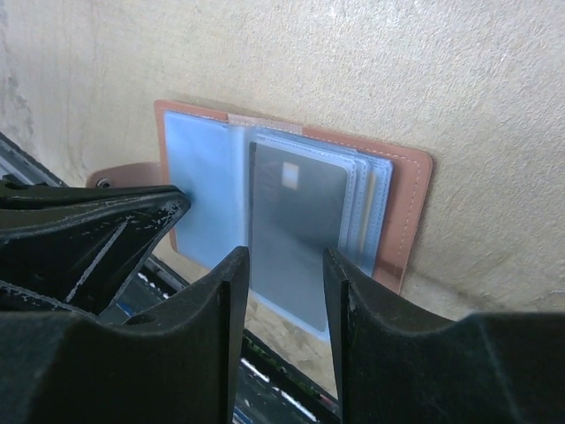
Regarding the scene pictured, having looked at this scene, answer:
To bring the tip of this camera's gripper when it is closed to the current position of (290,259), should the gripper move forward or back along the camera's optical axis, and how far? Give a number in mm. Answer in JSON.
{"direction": "forward", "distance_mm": 22}

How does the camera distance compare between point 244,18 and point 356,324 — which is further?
point 244,18

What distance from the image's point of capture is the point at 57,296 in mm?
167

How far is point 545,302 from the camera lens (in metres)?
0.12

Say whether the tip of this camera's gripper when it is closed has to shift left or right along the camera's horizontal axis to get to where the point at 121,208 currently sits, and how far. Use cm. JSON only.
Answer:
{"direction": "left", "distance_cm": 8.5}

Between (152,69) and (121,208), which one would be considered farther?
(152,69)

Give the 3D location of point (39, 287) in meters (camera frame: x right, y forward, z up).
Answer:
(-0.116, 0.160, -0.033)

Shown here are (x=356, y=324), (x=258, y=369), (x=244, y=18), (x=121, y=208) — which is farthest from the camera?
(x=258, y=369)

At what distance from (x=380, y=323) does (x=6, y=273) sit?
0.16 metres

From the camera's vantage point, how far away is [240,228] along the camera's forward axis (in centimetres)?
18.7

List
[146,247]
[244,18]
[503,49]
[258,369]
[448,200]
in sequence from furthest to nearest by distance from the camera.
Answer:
[258,369] → [146,247] → [244,18] → [448,200] → [503,49]

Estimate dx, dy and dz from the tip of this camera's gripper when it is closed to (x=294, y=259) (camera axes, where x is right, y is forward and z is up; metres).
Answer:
(0.004, 0.020, -0.005)

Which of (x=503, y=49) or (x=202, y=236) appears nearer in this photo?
(x=503, y=49)

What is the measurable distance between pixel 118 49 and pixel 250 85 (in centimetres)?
11.3

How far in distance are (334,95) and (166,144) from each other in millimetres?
112

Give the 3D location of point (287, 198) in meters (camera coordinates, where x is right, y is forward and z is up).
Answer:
(0.000, 0.158, 0.008)

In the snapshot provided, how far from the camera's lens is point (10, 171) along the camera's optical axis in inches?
16.99

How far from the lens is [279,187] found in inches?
6.23

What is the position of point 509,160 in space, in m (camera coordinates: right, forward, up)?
(0.074, 0.114, 0.019)

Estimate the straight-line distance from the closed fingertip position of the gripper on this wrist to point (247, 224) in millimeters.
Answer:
39

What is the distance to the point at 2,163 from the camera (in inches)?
17.19

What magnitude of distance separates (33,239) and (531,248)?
7.99 inches

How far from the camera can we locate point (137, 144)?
0.24m

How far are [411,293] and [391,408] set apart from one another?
100mm

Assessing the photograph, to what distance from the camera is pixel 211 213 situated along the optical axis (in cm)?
20.1

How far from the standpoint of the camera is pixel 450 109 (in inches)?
4.71

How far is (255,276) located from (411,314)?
0.407 feet
